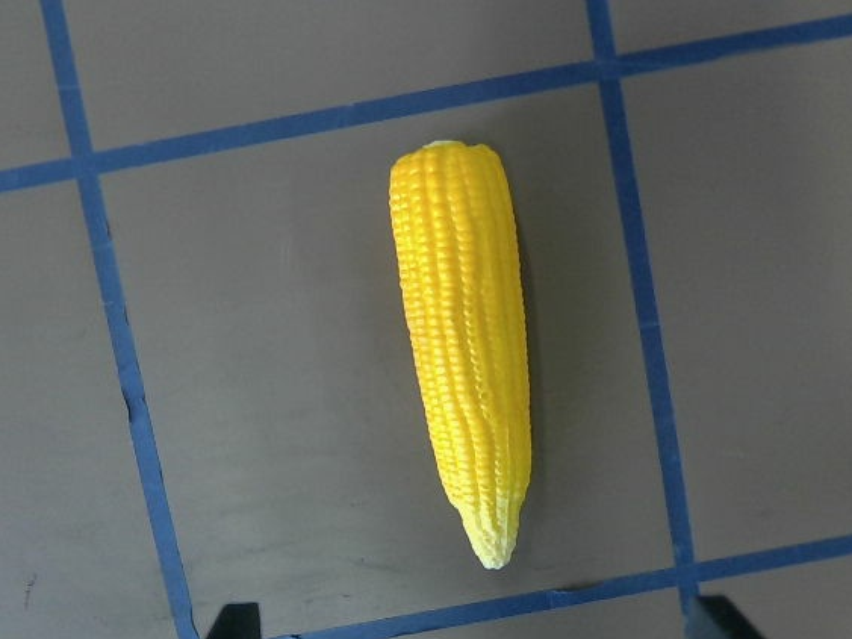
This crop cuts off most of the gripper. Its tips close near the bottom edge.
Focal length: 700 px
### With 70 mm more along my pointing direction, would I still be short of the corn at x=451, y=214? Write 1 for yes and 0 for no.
1

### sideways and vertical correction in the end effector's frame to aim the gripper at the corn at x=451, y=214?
right 2 mm, up 104 mm

